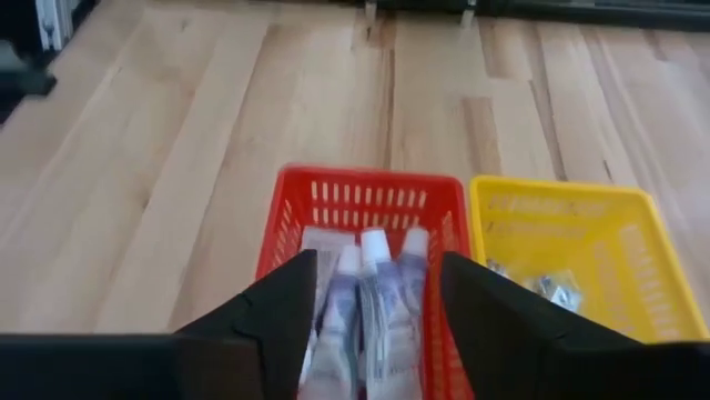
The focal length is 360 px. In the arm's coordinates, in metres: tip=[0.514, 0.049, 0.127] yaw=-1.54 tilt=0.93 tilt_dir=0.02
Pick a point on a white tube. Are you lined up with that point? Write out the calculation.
White tube: pixel (388, 328)
Going straight down, the gripper lands at: (368, 338)
Offset right in the picture ≈ 0.010 m
Offset up in the picture ≈ 0.004 m
Picture right, in the arm's axes = (cos(yaw), sin(yaw)) = (cos(-1.54), sin(-1.54)) = (0.031, -1.000)
Picture up, in the arm's axes = (-sin(yaw), cos(yaw)) = (1.000, 0.031)
Move = offset right · picture right + offset up · picture up = 0.010 · (0.031, -1.000) + 0.004 · (1.000, 0.031) = (0.004, -0.010) m
Target = tip + move = (0.514, 0.049) + (0.004, -0.010) = (0.518, 0.039) m
Distance to move = √(0.004² + (-0.010)²) = 0.011 m
Lined up (within 0.02 m)? 0.011 < 0.02, so yes
